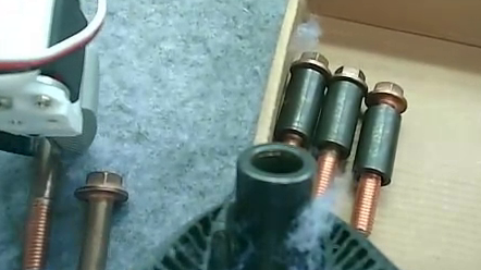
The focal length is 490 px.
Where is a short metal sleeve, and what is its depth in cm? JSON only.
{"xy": [378, 142], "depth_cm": 22.1}
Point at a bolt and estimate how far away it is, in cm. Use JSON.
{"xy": [105, 191], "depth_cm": 19.8}
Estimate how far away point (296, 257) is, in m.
0.11
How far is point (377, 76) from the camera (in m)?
0.26
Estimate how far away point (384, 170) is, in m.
0.21
